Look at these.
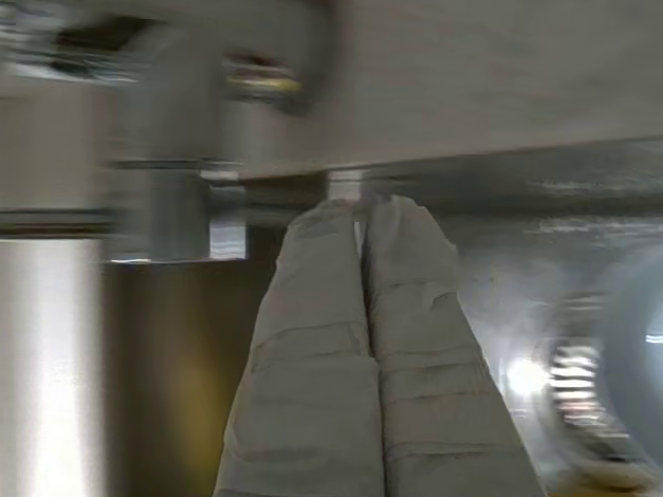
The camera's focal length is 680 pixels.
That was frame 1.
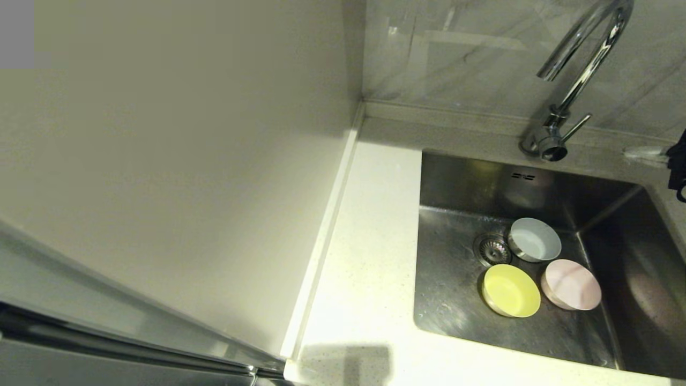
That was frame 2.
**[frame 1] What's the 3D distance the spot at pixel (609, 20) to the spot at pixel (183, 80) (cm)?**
Close to 12.1 cm.

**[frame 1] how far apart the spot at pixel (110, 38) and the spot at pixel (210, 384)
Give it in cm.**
Roughly 36.3 cm in a straight line.

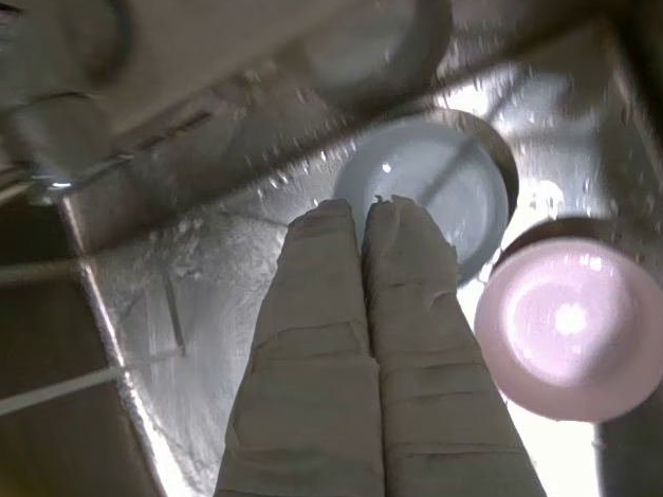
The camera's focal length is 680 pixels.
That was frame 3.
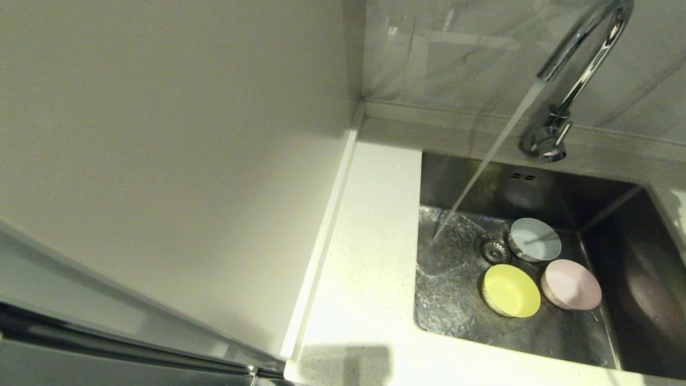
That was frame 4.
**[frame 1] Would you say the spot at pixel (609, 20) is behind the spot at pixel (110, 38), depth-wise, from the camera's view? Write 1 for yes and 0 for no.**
0

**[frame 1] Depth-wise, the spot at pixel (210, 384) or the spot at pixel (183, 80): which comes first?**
The closer one is the spot at pixel (183, 80).

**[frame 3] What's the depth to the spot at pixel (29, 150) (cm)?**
Roughly 26.6 cm.

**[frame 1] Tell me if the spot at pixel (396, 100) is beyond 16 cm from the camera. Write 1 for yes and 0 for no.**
1

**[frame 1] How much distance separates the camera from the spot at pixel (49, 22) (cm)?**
The spot at pixel (49, 22) sits about 19.2 cm away.

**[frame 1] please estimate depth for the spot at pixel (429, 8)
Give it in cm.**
The camera is 21.8 cm from the spot at pixel (429, 8).

